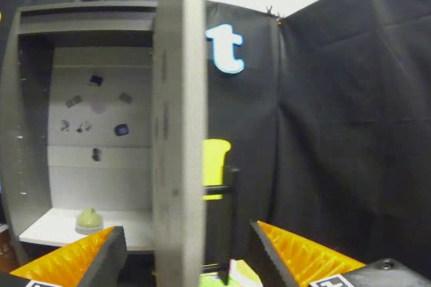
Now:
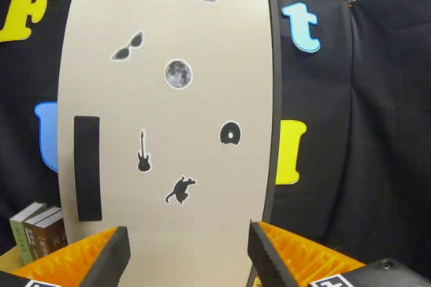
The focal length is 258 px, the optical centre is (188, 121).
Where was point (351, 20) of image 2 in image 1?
[278, 38]
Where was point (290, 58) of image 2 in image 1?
[215, 80]
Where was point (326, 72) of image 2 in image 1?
[251, 92]
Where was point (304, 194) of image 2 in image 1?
[232, 208]
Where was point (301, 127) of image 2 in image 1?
[225, 145]
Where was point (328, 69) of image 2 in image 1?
[254, 88]
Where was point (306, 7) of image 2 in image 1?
[231, 28]
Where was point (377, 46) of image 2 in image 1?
[303, 63]
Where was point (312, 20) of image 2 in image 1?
[237, 41]
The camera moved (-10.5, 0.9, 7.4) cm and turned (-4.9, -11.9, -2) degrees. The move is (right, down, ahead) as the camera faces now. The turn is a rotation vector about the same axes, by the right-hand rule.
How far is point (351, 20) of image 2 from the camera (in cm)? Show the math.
Match in image 1: (278, 38)
Lens distortion: too large to triangulate
Depth ≈ 136.8 cm
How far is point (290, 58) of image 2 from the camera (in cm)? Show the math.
Match in image 1: (215, 80)
Lens distortion: too large to triangulate
Depth ≈ 127.8 cm
